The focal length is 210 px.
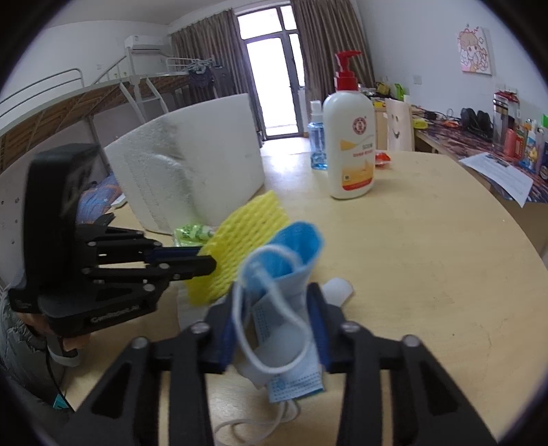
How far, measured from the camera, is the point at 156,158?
0.188 meters

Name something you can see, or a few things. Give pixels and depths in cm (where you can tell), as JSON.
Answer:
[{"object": "folded blue face mask", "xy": [284, 271]}, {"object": "wooden table", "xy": [428, 261], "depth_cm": 16.7}]

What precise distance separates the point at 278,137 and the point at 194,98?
176.7 centimetres

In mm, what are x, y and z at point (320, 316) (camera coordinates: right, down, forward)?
(20, 36, 86)

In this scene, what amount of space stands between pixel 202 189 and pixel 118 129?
2978 millimetres

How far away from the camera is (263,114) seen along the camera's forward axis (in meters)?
3.286

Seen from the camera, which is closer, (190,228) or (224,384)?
(224,384)

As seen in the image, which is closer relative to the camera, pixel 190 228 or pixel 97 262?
pixel 97 262

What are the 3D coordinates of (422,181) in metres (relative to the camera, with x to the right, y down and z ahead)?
(0.252, -0.089, 0.285)

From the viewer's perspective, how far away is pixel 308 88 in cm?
274.2

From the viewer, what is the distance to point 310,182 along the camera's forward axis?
0.334m

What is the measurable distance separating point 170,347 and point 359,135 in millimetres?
266

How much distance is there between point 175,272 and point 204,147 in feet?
0.470

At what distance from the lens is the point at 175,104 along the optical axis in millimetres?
3014

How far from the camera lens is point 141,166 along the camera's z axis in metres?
0.206

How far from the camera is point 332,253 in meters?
0.204

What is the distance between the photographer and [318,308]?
0.091 meters
